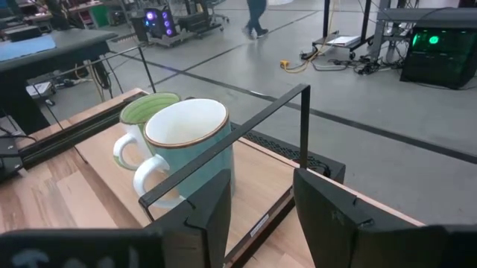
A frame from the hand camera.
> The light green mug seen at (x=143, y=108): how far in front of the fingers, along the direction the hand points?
approximately 25.3 cm
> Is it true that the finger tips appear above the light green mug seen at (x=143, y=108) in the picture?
no
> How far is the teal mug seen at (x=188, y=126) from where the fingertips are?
approximately 18.5 cm
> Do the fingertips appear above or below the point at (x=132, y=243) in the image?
above
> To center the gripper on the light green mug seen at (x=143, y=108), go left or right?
left
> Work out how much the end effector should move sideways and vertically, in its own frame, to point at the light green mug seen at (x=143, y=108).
15.5 cm left and 3.2 cm down
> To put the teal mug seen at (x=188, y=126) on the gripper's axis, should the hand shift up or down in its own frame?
down
